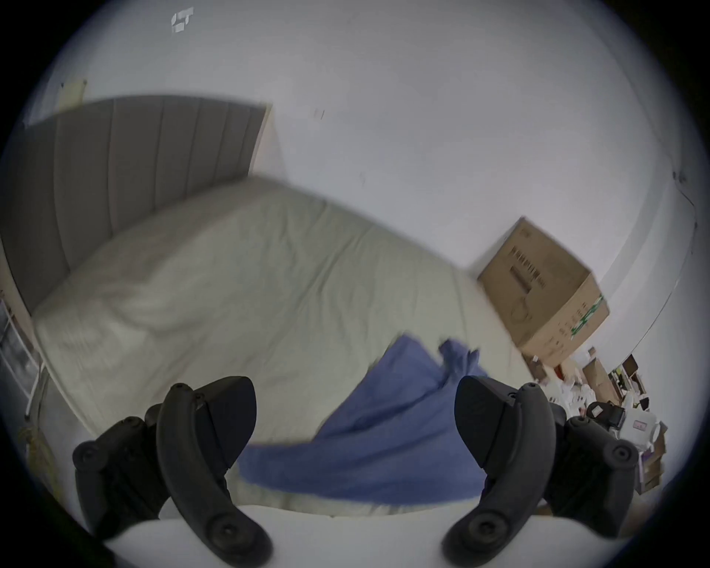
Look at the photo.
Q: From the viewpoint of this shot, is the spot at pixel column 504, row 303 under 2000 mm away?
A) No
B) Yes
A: B
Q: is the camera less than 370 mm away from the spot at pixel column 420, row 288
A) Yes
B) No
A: B
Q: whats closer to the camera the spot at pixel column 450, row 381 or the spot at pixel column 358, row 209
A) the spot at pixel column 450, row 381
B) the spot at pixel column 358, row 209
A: A
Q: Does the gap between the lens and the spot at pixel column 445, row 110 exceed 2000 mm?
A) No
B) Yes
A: A
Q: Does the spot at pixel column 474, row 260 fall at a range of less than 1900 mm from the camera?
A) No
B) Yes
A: B
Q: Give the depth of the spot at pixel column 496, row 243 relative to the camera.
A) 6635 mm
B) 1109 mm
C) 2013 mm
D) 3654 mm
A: B
